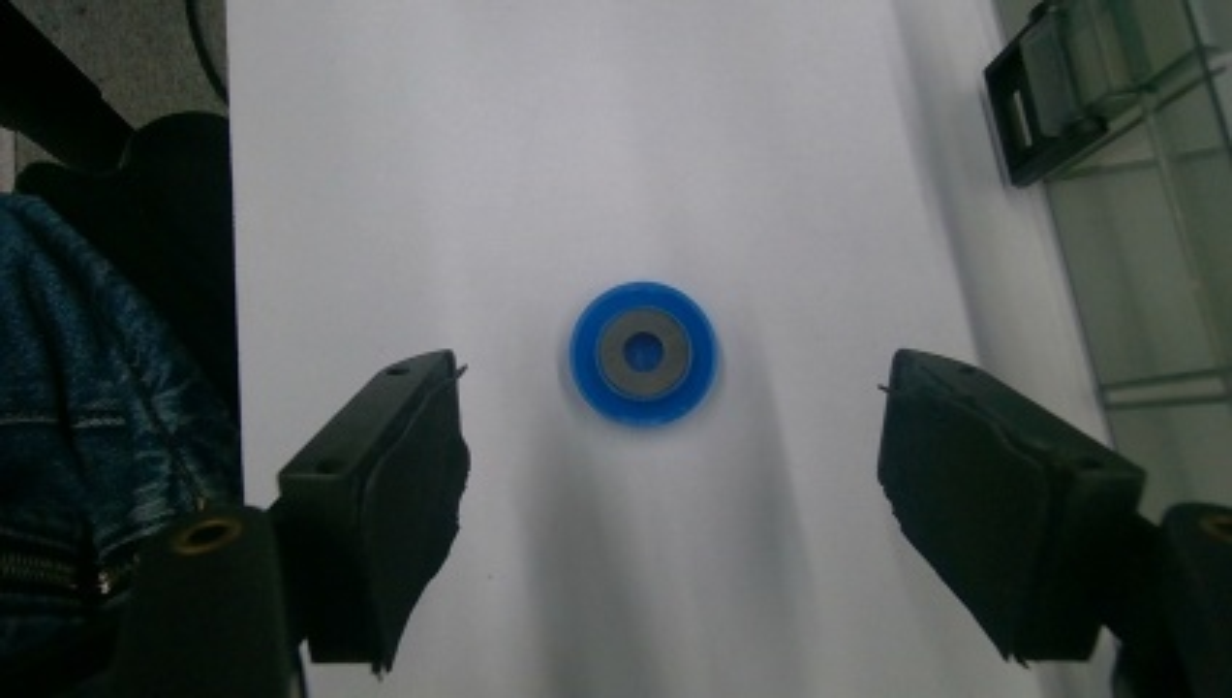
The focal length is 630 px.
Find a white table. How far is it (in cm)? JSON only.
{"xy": [582, 132], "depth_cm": 13.9}
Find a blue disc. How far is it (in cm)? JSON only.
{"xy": [640, 350], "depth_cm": 12.7}
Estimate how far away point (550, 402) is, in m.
0.131
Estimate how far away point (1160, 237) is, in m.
0.106
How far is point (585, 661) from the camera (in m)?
0.124
